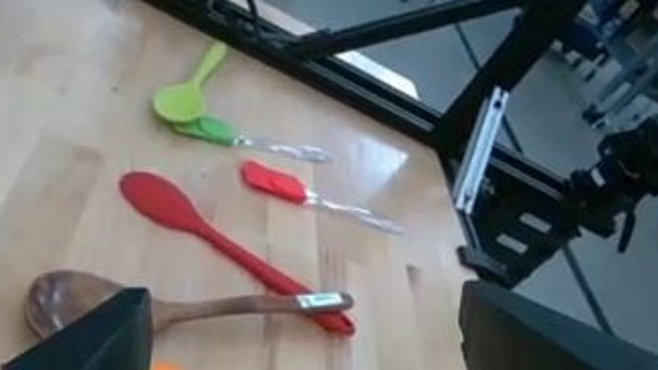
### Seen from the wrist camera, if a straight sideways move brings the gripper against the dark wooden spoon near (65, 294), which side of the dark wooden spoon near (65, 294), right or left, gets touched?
Right

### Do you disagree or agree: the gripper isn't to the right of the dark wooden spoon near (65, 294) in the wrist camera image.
Disagree

